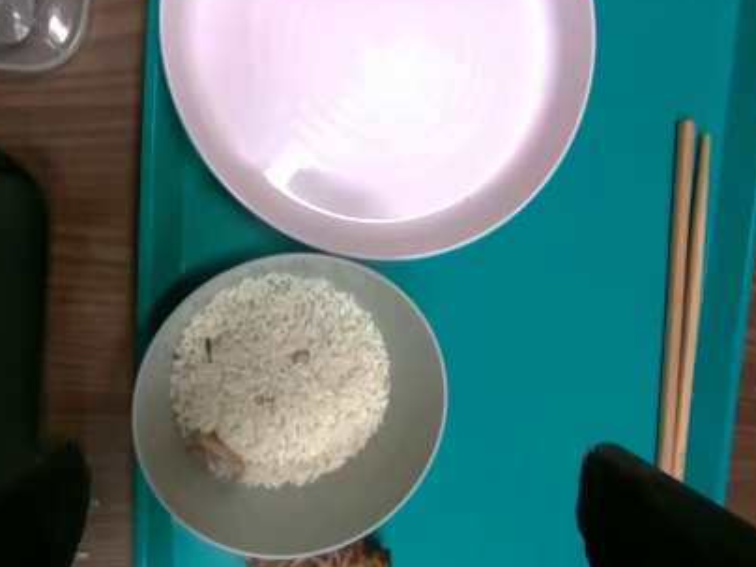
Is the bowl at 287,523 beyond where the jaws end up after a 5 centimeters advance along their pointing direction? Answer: yep
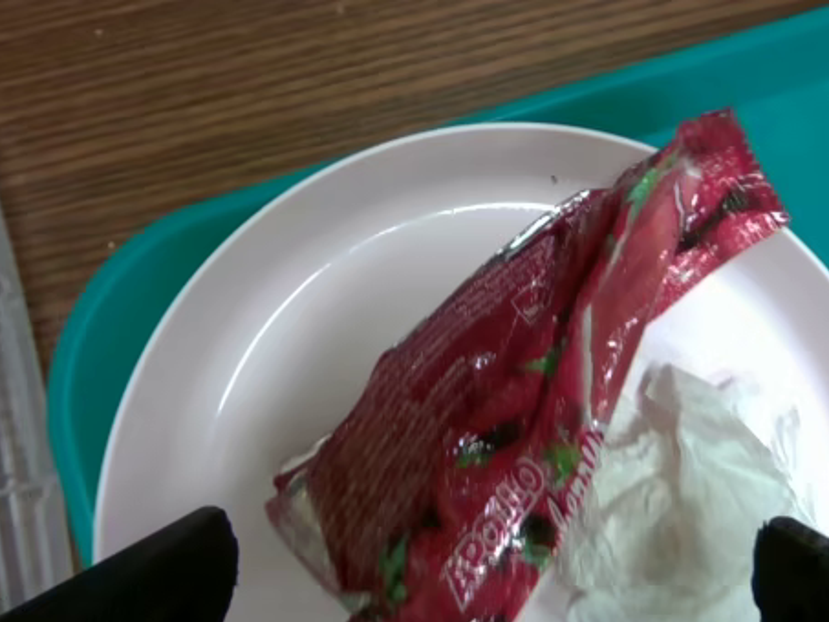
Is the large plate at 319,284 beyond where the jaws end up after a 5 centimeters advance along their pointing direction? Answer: yep
